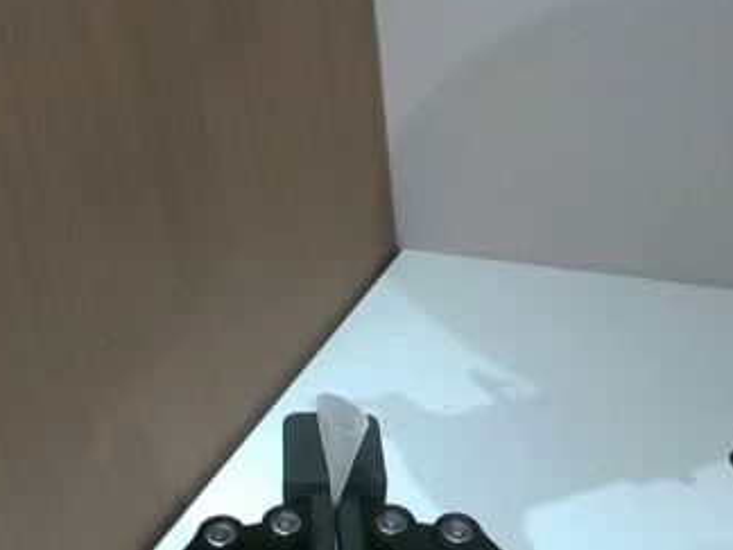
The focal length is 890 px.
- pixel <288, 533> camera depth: 155 millimetres
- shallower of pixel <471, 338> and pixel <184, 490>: Pixel <184, 490>
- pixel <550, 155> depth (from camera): 695 millimetres
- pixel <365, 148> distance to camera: 711 millimetres
